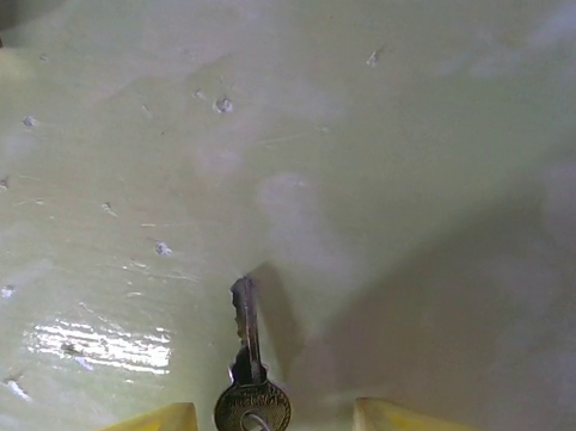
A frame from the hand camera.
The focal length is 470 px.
The depth of the surface at [544, 75] is 8 cm.
The z-distance from the camera to the surface at [535, 344] is 9 cm.
As the crow flies, the surface at [544, 75] to the surface at [558, 140] is 1 cm.
The segment joining the surface at [182, 62] and the surface at [447, 22] has a length of 5 cm.
